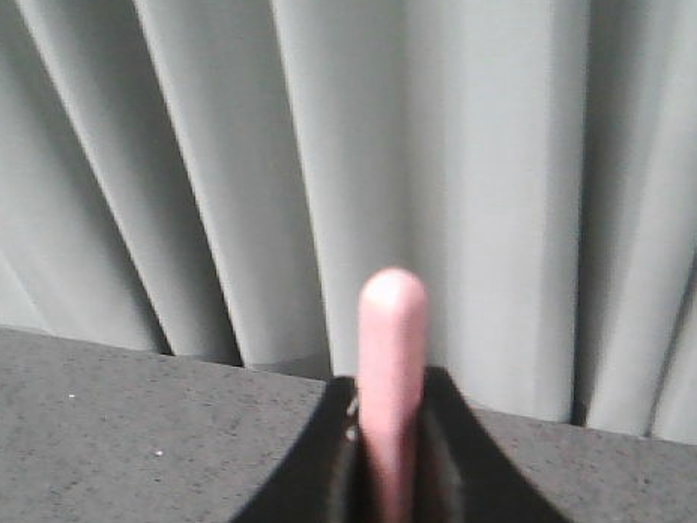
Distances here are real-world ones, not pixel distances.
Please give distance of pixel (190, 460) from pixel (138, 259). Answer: 15.7 cm
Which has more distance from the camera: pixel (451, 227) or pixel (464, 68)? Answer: Pixel (451, 227)
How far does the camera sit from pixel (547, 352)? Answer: 50.5 cm
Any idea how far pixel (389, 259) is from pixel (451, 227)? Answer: 5.3 cm
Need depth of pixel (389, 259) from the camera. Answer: 52.9 cm
